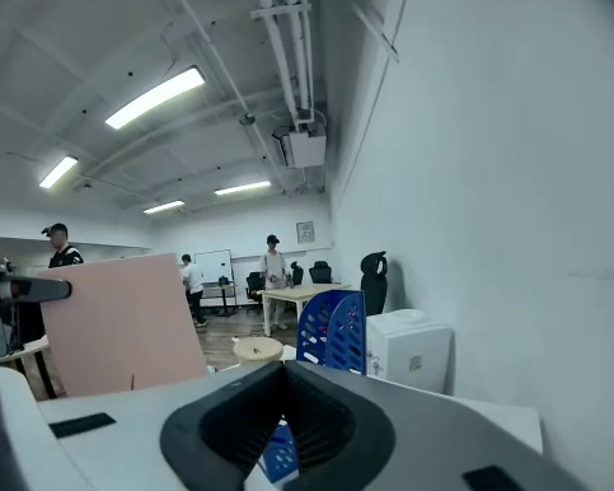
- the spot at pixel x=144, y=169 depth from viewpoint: 10.8 feet.
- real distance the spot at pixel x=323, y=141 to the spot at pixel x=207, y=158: 8.2 feet.
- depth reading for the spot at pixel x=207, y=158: 11.8 feet.
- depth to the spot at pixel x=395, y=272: 4.2 feet.
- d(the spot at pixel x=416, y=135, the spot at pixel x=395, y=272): 2.8 feet.
